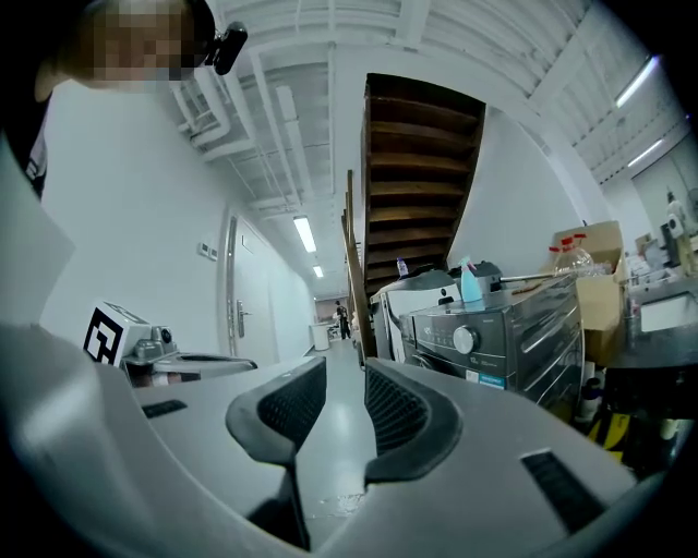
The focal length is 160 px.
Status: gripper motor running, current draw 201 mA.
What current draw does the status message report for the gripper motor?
The reported current draw is 201 mA.
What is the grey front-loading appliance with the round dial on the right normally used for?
It looks like a washing machine, which is normally used for washing clothes.
Work out how far the surface at [298, 194] is from the camera's viewpoint. Answer in a sentence.
The picture puts the surface at [298, 194] at a depth of 5.9 feet.
Is the surface at [269, 281] nearer the camera than the surface at [458, 155], or is it the reverse? Answer in a sentence.
Of the surface at [269, 281] and the surface at [458, 155], the shallower in depth is the surface at [458, 155].
Which one's nearer, the surface at [344, 152] or the surface at [432, 213]? Answer in a sentence.
Between the surface at [344, 152] and the surface at [432, 213], the lens is nearest to the surface at [344, 152].
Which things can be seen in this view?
In view are gripper jaws, a staircase, an appliance with a round dial, a spray bottle, a cardboard box, a door, ceiling pipes and lights, and people.
Identify the one closer to the camera: the wooden staircase at [420, 176] or the surface at [357, 266]. Answer in a sentence.
For the wooden staircase at [420, 176] versus the surface at [357, 266], closer to the camera is the wooden staircase at [420, 176].
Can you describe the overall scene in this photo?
A wide fisheye view looks past dark gripper jaws down a white-walled corridor with pipes and lights on the ceiling. The brown underside of a staircase rises in the middle, with appliances, bottles and a cardboard box to its right. A person with a blurred face is at the upper left, and another figure stands far down the corridor.
